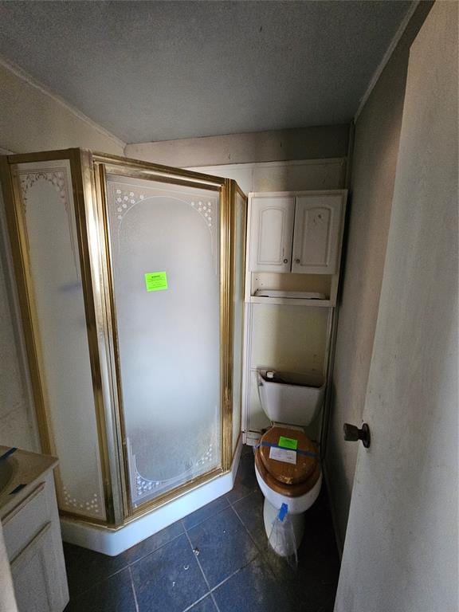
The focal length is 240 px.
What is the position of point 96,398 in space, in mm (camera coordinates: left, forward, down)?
(628, 1124, 433)

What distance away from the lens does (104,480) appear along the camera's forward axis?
1205mm

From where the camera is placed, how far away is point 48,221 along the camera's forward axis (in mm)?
1008

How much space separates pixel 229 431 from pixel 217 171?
1.82m

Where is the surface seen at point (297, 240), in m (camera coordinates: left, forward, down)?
(-0.44, 1.55, -0.43)

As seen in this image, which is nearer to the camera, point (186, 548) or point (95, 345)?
point (95, 345)

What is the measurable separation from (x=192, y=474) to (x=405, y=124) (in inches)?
73.6

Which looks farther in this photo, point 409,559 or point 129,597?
point 129,597

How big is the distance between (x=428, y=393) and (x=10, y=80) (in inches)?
73.6

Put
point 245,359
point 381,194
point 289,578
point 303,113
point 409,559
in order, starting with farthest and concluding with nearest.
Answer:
point 245,359, point 303,113, point 289,578, point 381,194, point 409,559

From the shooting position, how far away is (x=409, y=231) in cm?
54

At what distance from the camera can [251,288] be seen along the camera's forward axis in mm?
1769

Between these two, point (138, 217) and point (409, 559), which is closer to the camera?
point (409, 559)

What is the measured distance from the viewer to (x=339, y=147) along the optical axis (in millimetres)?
1547

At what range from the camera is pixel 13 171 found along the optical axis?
39.1 inches

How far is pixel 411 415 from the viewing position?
473 millimetres

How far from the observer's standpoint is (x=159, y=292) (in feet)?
3.97

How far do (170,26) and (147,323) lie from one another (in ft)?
3.87

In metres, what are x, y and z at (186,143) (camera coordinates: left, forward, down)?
(0.32, 1.76, -1.20)

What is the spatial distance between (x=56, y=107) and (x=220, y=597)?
2.56m

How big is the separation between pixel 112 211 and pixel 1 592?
110 centimetres

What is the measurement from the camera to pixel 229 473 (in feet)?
5.29

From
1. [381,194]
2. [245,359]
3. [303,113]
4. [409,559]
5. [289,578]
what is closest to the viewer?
[409,559]
